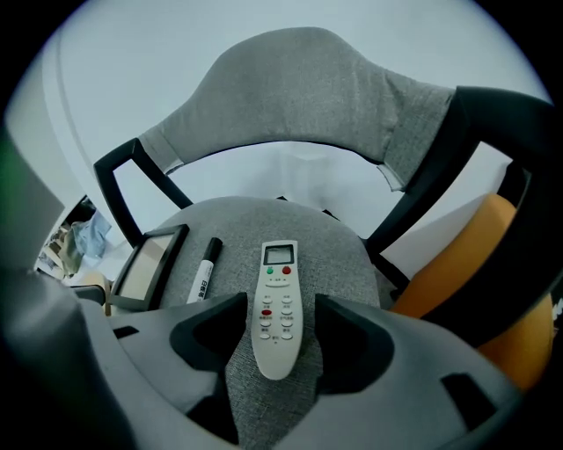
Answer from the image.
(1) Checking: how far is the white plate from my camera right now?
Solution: The camera can't see the white plate from here.
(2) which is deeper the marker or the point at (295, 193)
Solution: The point at (295, 193) is further.
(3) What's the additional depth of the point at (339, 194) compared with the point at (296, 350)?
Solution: by 53.4 centimetres
